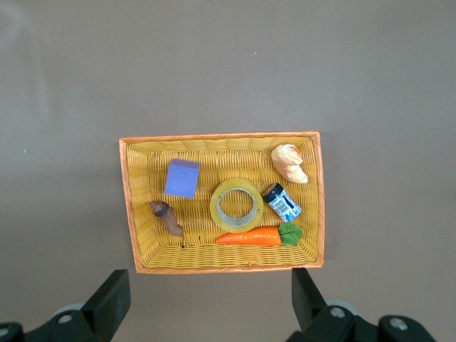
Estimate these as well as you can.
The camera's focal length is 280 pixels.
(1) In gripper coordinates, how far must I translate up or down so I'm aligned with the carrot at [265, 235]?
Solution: 12.6 centimetres down
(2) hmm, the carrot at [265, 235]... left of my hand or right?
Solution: Right
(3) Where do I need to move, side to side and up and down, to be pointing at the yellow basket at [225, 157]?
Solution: 0.6 centimetres right, then 4.1 centimetres up
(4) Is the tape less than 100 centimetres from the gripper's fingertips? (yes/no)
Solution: Yes
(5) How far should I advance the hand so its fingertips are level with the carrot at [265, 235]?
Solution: About 41.8 centimetres
